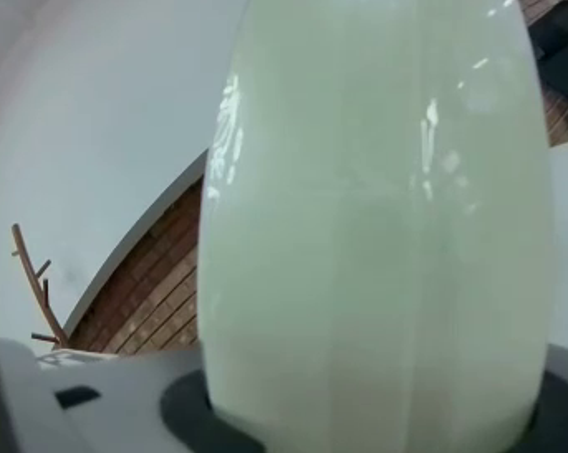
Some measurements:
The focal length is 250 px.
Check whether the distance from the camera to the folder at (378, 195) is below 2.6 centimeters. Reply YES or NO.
NO
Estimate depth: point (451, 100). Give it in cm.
4.7
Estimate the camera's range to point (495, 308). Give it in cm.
4.3
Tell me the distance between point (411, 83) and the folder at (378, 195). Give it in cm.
3.1
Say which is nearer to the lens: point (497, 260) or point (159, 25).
point (497, 260)
